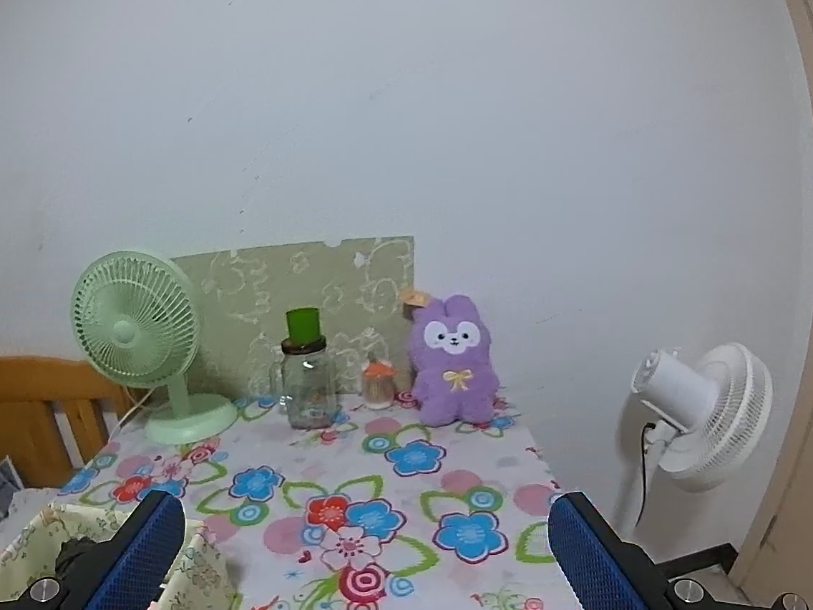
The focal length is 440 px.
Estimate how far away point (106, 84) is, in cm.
63.4
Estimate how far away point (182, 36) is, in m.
0.60
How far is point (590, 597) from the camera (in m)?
0.08
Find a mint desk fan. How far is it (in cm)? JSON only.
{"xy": [136, 320], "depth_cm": 56.6}
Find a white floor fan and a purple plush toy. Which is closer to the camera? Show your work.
White floor fan: at (712, 407), depth ≈ 60.0 cm
Purple plush toy: at (449, 342), depth ≈ 69.7 cm
Compare the depths: 60.0 < 69.7
Closer to the camera: white floor fan
